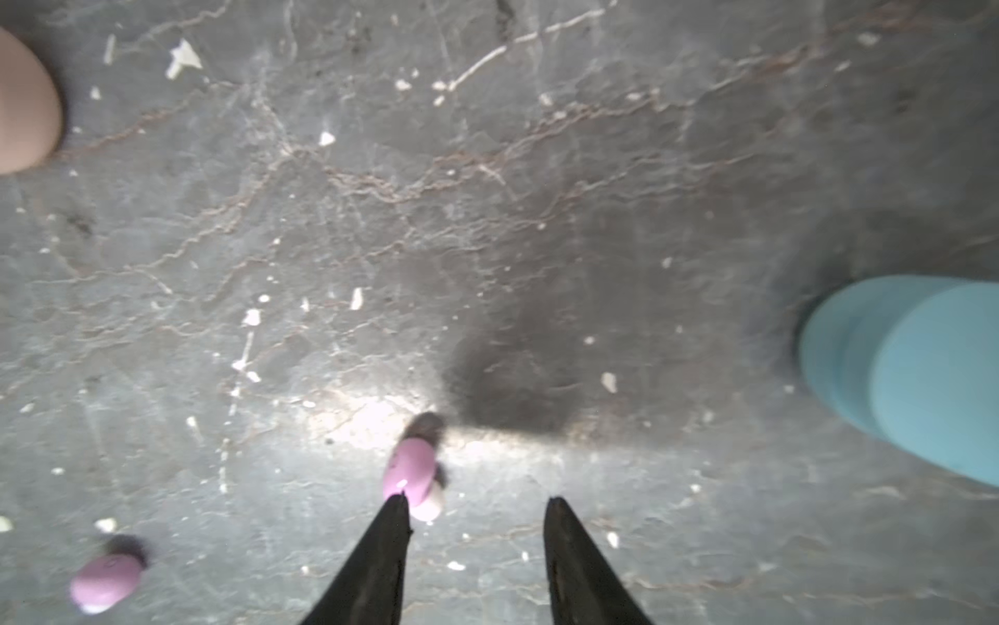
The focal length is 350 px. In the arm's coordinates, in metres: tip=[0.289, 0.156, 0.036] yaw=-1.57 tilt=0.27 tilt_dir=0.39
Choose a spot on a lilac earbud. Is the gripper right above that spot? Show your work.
Lilac earbud: pixel (105, 580)
Going straight down, the gripper lands at: (483, 450)
Offset right in the image ≈ -0.145 m
Offset up in the image ≈ -0.054 m
Image right, in the arm's axes = (cos(yaw), sin(yaw)) = (cos(-1.57), sin(-1.57)) = (0.001, -1.000)
Image up, in the arm's axes = (-sin(yaw), cos(yaw)) = (1.000, 0.001)
Move = offset right * image right + offset up * image up = -0.145 * (0.001, -1.000) + (-0.054) * (1.000, 0.001) = (-0.054, 0.145) m
Target = tip + move = (0.289, 0.156) + (-0.054, 0.145) = (0.235, 0.301) m
Distance to move = sqrt((-0.054)^2 + 0.145^2) = 0.155 m
Lined up (within 0.02 m)? 0.155 >= 0.02, so no
